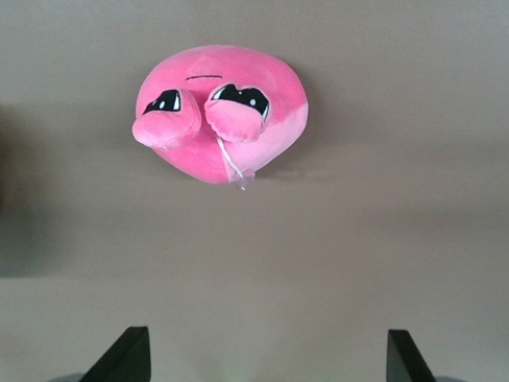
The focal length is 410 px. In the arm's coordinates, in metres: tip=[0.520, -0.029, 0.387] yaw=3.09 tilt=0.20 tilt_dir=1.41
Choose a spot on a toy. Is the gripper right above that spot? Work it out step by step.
Toy: at (219, 112)
Where the gripper would land: (294, 145)
Error right in the image ~ -0.056 m
Error up in the image ~ 0.068 m
Image right, in the arm's axes = (cos(yaw), sin(yaw)) = (cos(3.09), sin(3.09)) = (-0.999, 0.052)
Image up, in the arm's axes = (-sin(yaw), cos(yaw)) = (-0.052, -0.999)
Move = error right * image right + error up * image up = -0.056 * (-0.999, 0.052) + 0.068 * (-0.052, -0.999) = (0.052, -0.071) m
New position = tip + move = (0.520, -0.029) + (0.052, -0.071) = (0.572, -0.100) m
Length of the move = sqrt(0.052**2 + (-0.071)**2) = 0.088 m
Lined up (within 0.02 m)? 0.088 >= 0.02, so no
